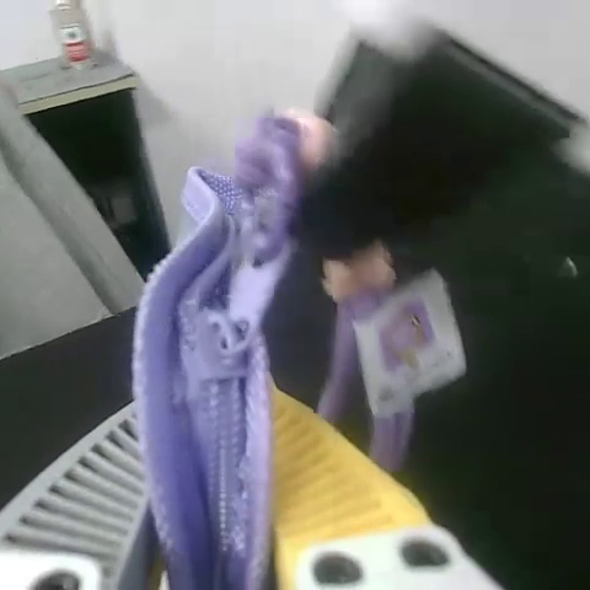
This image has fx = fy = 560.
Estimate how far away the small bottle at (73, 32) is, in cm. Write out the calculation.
Real span ≈ 9.1 cm
Edges: (57, 36), (88, 29)
Span in the image = √((88 − 57)² + (36 − 29)²) = 32 px
Depth = focal length × real span ÷ span in the image = 560 × 9.1 ÷ 32 = 159.2 cm
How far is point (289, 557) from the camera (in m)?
0.072
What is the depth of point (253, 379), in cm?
9.1
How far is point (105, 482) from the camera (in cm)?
8.6
